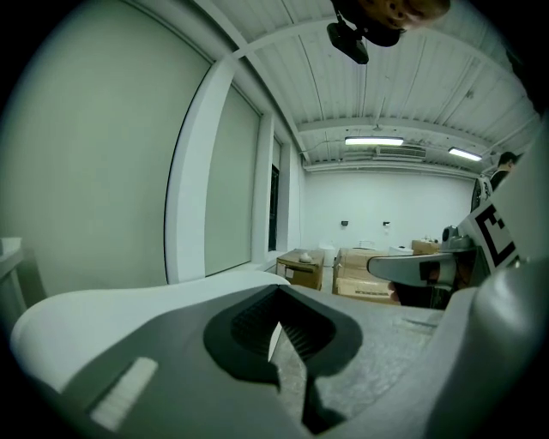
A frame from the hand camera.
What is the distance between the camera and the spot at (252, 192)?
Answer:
61.4 in.
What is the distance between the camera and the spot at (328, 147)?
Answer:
107.8 in.
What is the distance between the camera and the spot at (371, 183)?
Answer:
110.9 in.
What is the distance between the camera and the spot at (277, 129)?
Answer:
76.5 in.
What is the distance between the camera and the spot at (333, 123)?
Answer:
72.2 in.
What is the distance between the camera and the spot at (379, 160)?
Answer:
94.4 in.
